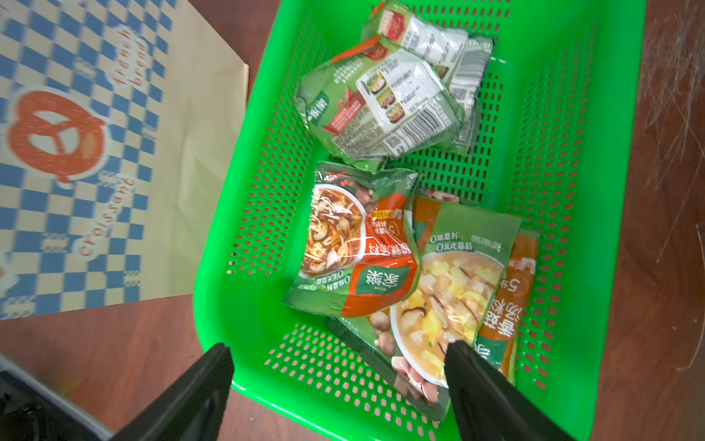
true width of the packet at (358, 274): 10.5 cm.
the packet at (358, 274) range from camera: 22.3 cm.
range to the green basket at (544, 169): 19.4 cm.
